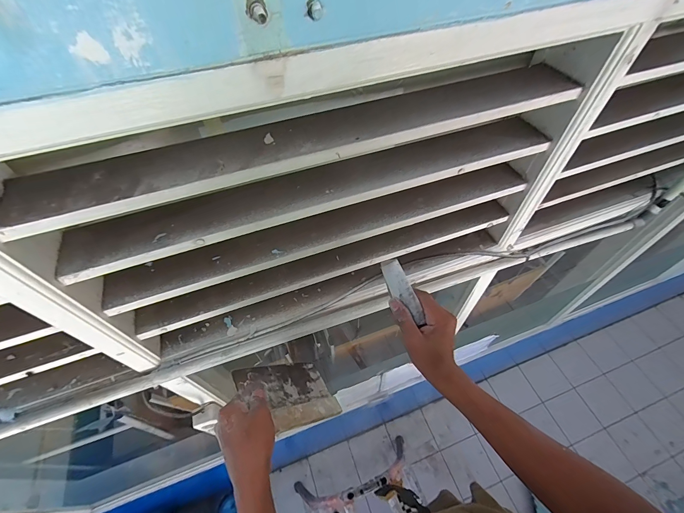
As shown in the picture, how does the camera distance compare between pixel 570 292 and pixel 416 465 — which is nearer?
pixel 570 292

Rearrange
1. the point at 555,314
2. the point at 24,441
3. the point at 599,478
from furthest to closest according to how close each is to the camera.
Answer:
the point at 555,314, the point at 24,441, the point at 599,478

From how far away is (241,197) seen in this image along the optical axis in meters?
0.438

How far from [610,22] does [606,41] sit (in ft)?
0.168

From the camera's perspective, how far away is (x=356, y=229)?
51.9 centimetres

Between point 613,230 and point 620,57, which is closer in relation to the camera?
point 620,57

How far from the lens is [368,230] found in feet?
1.698

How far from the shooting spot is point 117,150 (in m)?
0.379

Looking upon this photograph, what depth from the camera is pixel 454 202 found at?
55.8 centimetres

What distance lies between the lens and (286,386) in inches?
21.24

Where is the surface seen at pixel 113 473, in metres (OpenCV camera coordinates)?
(-1.072, 1.014, 1.470)

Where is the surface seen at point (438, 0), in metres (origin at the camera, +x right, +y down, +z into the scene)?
(0.082, -0.218, 0.267)

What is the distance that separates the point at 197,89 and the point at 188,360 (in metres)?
0.482

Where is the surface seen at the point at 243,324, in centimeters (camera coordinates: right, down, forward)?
(-19.1, 13.1, 60.5)

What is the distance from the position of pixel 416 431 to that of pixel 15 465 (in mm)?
2172

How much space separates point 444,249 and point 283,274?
347 millimetres

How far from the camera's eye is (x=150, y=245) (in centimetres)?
39.8

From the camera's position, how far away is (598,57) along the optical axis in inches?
16.00

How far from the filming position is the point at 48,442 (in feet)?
4.190

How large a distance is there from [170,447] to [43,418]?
1.461 meters

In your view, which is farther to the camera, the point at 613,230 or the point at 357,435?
the point at 357,435

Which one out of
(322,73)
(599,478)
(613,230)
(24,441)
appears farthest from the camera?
(24,441)

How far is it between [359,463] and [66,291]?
234.5 cm
